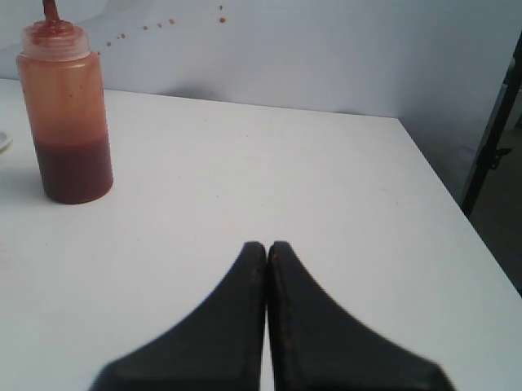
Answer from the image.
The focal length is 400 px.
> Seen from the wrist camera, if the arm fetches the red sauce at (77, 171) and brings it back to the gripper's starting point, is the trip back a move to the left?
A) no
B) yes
A)
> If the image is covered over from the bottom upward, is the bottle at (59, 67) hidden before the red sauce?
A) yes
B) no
B)
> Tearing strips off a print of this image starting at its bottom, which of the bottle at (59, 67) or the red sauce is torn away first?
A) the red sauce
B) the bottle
A)
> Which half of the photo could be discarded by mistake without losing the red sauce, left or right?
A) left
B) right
B)
